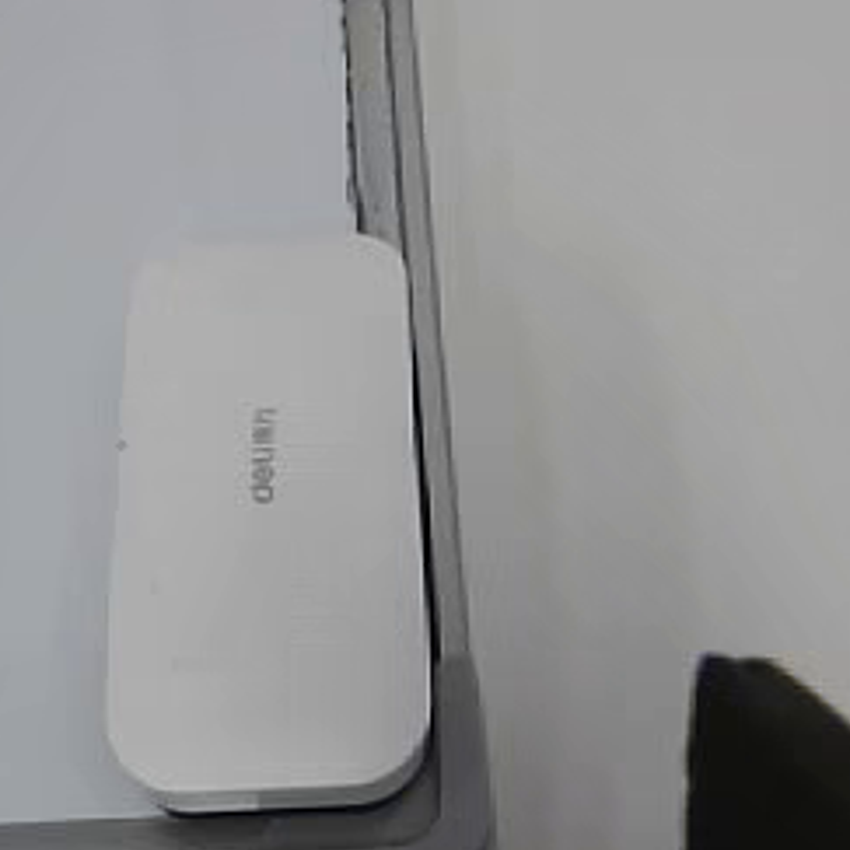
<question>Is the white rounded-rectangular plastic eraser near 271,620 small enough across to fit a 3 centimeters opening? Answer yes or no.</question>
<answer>no</answer>
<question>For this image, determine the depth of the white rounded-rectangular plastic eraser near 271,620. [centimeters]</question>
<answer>around 33.6 centimeters</answer>
